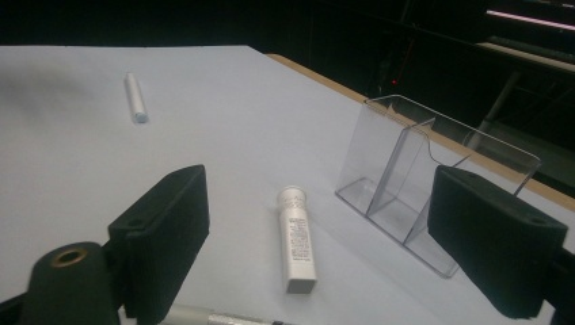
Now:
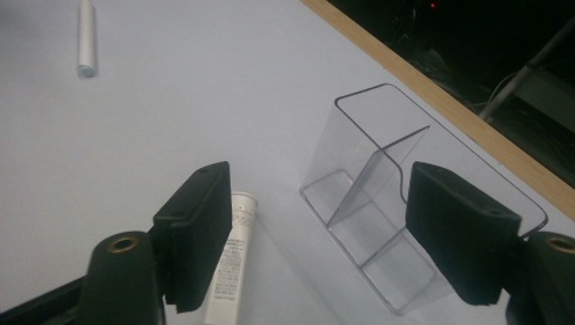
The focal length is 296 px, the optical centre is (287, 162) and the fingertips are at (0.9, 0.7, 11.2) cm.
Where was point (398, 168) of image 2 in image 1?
[426, 139]
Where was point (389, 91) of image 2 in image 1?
[399, 100]
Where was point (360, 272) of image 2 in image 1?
[402, 248]
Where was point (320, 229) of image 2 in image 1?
[360, 219]
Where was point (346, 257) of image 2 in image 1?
[388, 238]
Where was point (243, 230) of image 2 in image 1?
[302, 212]
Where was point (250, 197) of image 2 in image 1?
[302, 190]
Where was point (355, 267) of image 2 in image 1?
[398, 244]
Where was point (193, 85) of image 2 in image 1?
[225, 126]
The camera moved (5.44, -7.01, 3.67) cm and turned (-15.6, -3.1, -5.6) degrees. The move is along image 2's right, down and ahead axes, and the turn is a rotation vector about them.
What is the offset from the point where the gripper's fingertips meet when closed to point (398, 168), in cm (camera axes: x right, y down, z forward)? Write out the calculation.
Match in image 1: (426, 139)
Lens distortion: small
Without the rotation = (426, 139) rotated by (15.6, 3.1, 5.6) degrees = (460, 68)
Disparity in y = 68 - 168 = -100 px
Pixels from centre = 68 - 162 = -94 px
Depth = (focal length * move down - pixels from centre * move ahead) / disparity = (296 * (-7.01) - (-94) * 3.67) / (-100) = (-2074.96 - (-344.98)) / (-100) = -1729.98 / (-100) = 17.3 cm
Right of the camera = (x - centre x) * depth / focal length = (398 - 287) * 17.3 / 296 = 6.5 cm
Down from the camera = (y - centre y) * depth / focal length = (168 - 162) * 17.3 / 296 = 0.4 cm
From the fingertips = (right, down, depth) - fingertips = (6.5, 0.4, 17.3) - (0.9, 0.7, 11.2) = (5.6, -0.3, 6.1) cm
Between the fingers? no
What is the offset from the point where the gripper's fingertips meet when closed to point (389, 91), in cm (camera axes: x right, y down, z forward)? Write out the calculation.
Match in image 1: (399, 100)
Lens distortion: small
Without the rotation = (399, 100) rotated by (15.6, 3.1, 5.6) degrees = (440, 20)
Disparity in y = 20 - 91 = -71 px
Pixels from centre = 20 - 162 = -142 px
Depth = (focal length * move down - pixels from centre * move ahead) / disparity = (296 * (-7.01) - (-142) * 3.67) / (-71) = (-2074.96 - (-521.14)) / (-71) = -1553.82 / (-71) = 21.9 cm
Right of the camera = (x - centre x) * depth / focal length = (389 - 287) * 21.9 / 296 = 7.5 cm
Down from the camera = (y - centre y) * depth / focal length = (91 - 162) * 21.9 / 296 = -5.3 cm
From the fingertips = (right, down, depth) - fingertips = (7.5, -5.3, 21.9) - (0.9, 0.7, 11.2) = (6.6, -6.0, 10.7) cm
Between the fingers? no
